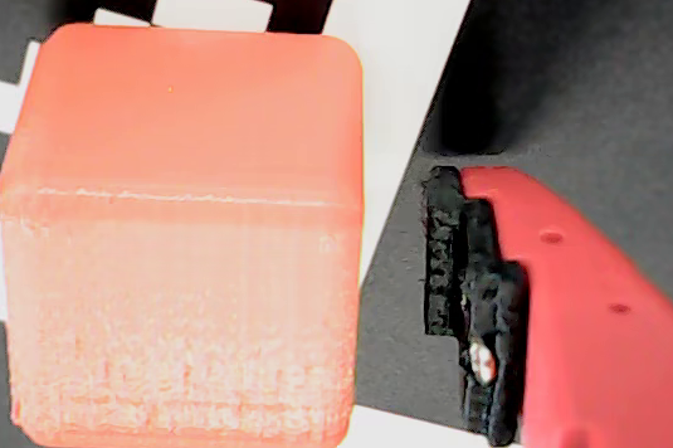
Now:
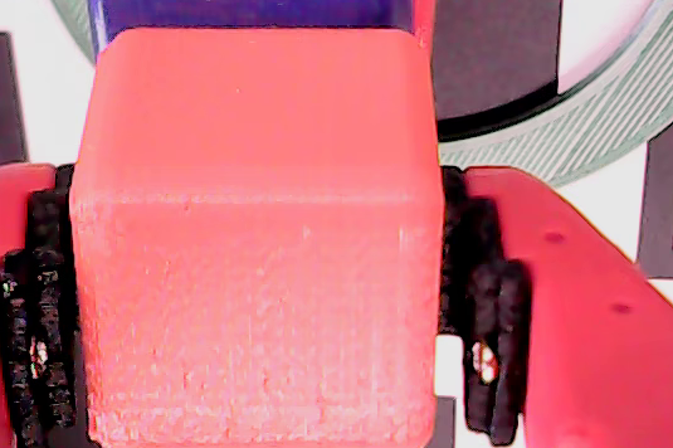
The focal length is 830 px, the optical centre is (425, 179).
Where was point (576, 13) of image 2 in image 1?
out of view
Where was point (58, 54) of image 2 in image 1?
out of view
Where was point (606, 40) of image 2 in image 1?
out of view
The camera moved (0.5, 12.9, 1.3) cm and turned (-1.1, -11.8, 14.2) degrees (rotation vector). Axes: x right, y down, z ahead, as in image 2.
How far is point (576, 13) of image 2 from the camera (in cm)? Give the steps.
Same point in image 1: out of view, so can't triangulate
Depth ≈ 9.3 cm
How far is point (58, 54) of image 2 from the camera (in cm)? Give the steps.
Same point in image 1: out of view, so can't triangulate
Depth ≈ 9.8 cm
